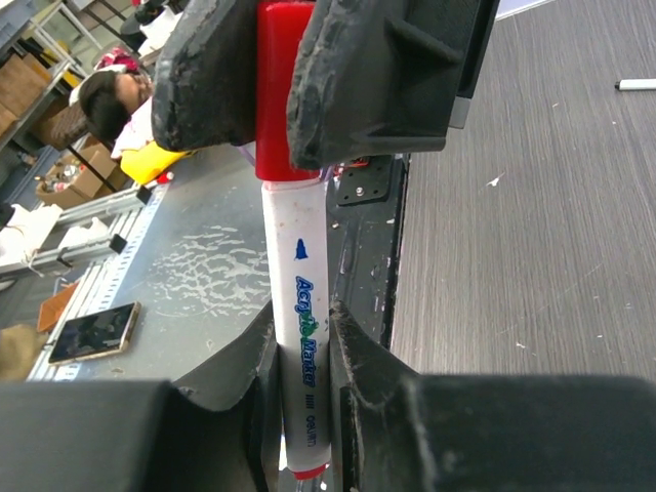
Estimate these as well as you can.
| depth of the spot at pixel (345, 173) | 59.6 cm. |
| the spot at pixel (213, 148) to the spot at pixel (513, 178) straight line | 56.0 cm. |
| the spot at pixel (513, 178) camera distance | 47.7 cm. |
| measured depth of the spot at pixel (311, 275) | 10.3 cm. |
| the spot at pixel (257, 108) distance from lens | 8.8 cm. |
